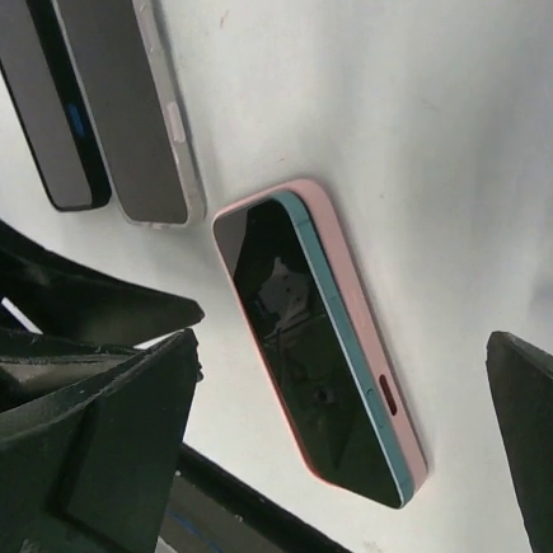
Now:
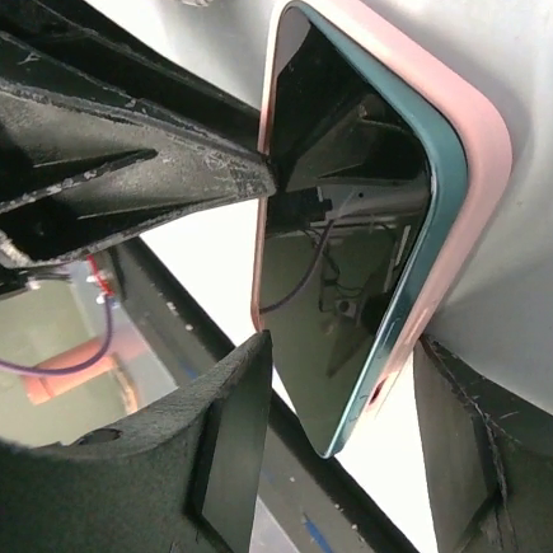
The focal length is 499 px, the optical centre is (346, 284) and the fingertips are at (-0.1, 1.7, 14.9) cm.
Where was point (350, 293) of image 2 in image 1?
[322, 382]
